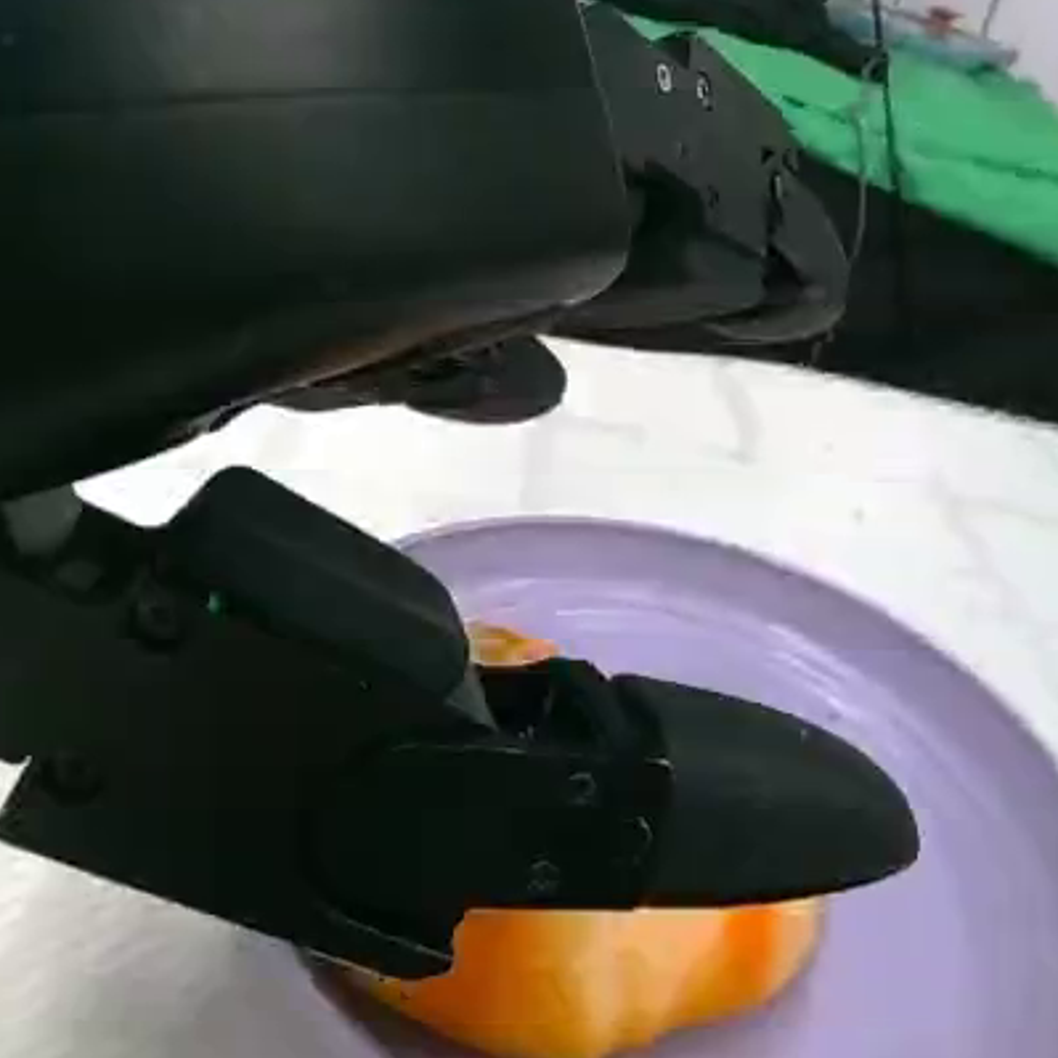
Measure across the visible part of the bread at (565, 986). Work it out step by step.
Physical size ≈ 8.0 cm
Endpoints: (372, 991), (789, 981)
Size in pixels = √((789 − 372)² + (991 − 981)²) = 417 px
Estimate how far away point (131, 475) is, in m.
0.315
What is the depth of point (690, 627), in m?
0.299
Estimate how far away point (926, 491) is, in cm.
46.3
